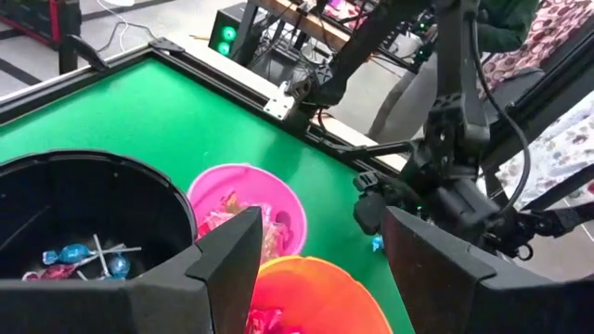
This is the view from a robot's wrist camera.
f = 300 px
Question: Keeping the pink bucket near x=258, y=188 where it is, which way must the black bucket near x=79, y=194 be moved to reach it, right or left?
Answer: right

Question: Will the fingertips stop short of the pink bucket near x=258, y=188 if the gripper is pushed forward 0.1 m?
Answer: Yes.

